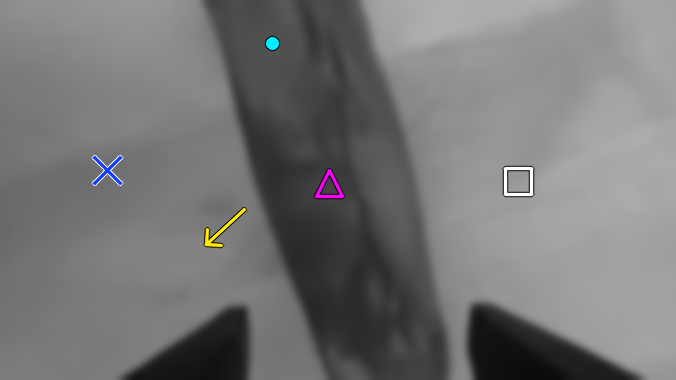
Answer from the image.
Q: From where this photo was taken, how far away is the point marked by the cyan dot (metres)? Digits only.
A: 0.104
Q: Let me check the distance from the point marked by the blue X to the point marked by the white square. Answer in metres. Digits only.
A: 0.103
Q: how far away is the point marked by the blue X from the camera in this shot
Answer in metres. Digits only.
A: 0.133
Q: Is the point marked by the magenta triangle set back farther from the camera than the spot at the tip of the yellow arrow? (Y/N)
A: N
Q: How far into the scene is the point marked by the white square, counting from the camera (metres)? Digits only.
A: 0.134
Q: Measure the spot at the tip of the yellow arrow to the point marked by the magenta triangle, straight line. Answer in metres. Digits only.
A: 0.045
